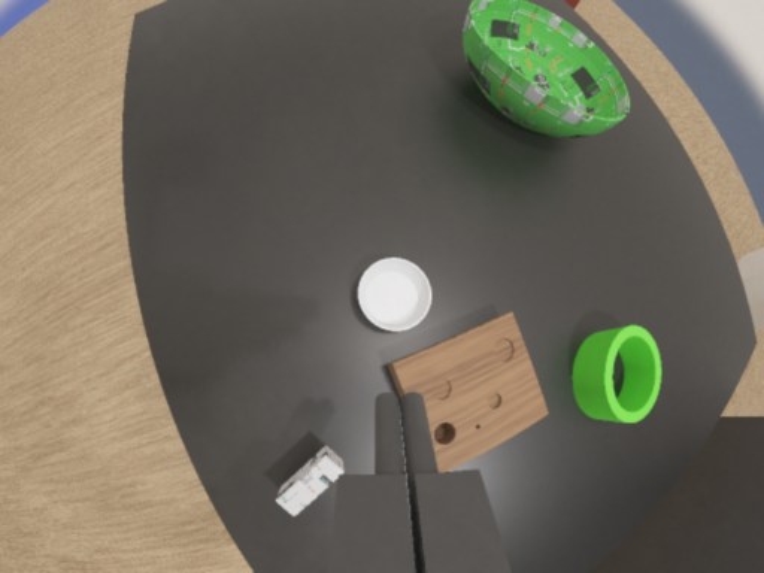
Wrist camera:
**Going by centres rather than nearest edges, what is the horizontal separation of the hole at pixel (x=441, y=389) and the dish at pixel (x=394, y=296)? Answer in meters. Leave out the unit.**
0.083

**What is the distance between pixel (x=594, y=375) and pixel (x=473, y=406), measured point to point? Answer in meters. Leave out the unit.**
0.126

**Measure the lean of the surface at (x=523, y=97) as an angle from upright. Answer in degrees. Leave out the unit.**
10

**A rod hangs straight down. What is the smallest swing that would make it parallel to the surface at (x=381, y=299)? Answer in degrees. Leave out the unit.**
90

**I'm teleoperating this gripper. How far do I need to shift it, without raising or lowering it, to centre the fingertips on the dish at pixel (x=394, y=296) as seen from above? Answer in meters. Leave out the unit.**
0.076

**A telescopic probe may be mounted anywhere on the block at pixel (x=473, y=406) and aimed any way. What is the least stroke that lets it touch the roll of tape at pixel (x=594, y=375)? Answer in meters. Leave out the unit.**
0.053

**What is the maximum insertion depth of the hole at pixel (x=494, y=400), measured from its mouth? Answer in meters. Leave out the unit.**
0.005

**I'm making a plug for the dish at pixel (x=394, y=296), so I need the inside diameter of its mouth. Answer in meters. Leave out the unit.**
0.056

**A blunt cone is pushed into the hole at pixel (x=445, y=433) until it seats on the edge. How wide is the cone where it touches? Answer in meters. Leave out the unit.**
0.018

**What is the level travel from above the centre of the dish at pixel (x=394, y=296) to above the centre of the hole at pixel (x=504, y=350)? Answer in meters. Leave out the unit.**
0.102

